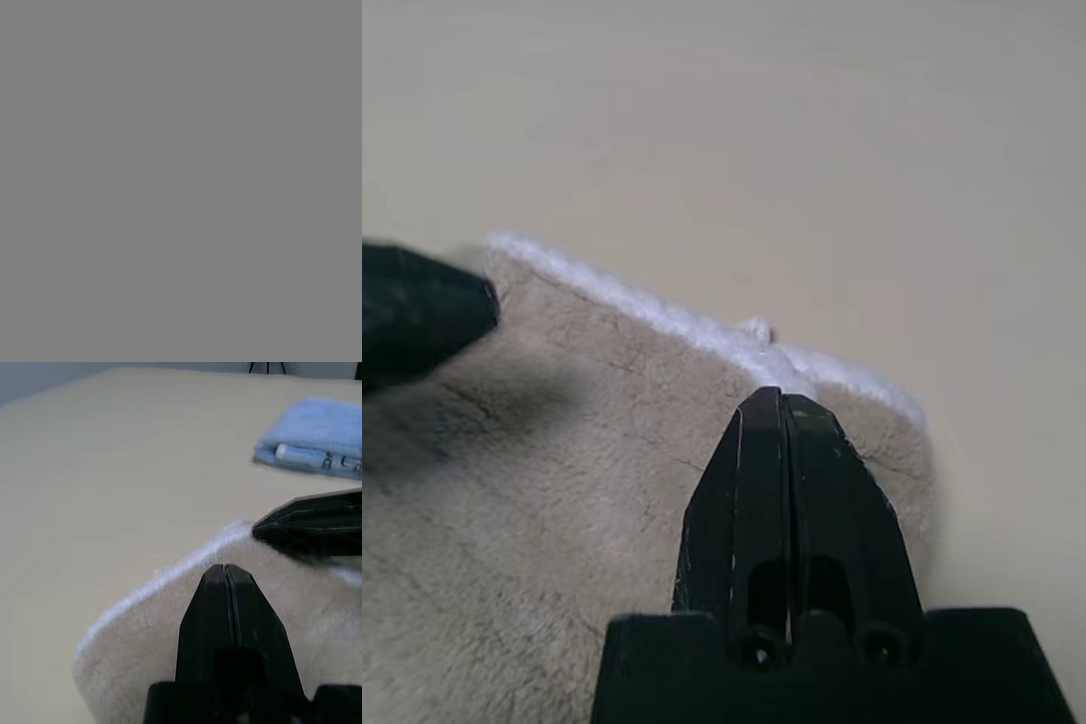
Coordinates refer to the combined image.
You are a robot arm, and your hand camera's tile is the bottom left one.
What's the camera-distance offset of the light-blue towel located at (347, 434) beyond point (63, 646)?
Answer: 8.4 cm
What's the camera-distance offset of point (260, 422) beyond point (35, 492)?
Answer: 7.6 cm
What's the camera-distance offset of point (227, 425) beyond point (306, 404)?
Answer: 8.0 cm
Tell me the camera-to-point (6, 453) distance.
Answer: 47.1 cm
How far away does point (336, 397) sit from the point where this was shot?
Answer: 47.1 cm
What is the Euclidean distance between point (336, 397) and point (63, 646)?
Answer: 52.7 cm
